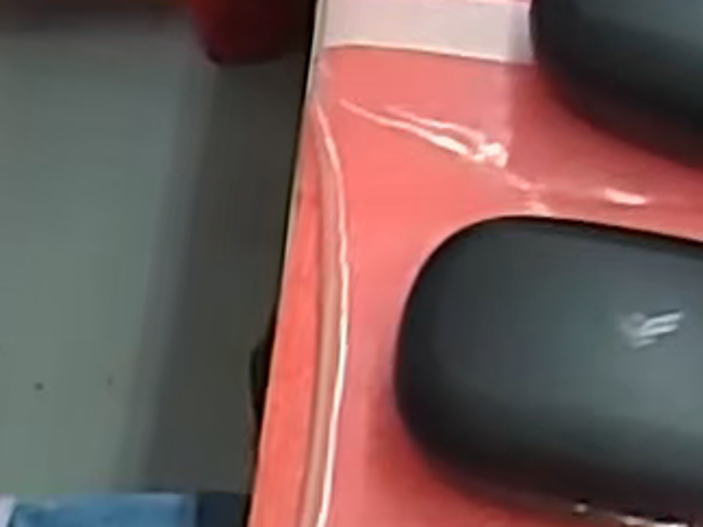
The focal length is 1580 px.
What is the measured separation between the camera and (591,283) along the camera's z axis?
0.964ft

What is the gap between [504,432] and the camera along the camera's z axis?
29.1 centimetres

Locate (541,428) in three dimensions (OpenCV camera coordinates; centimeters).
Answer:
(3.5, 3.0, 28.9)

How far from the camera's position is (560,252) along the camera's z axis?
0.984 ft

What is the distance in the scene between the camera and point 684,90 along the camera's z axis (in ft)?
1.096

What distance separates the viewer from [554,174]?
1.162 feet

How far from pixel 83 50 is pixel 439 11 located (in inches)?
41.83

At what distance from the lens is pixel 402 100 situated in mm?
366

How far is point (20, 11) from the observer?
1.398 metres

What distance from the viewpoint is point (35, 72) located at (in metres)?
1.418

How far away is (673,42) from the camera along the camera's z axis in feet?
1.078

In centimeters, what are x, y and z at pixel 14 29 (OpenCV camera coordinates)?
(-29.2, -20.5, 140.6)

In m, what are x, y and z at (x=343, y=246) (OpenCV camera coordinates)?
(-0.002, -0.004, 0.343)

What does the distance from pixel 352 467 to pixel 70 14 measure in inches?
44.55
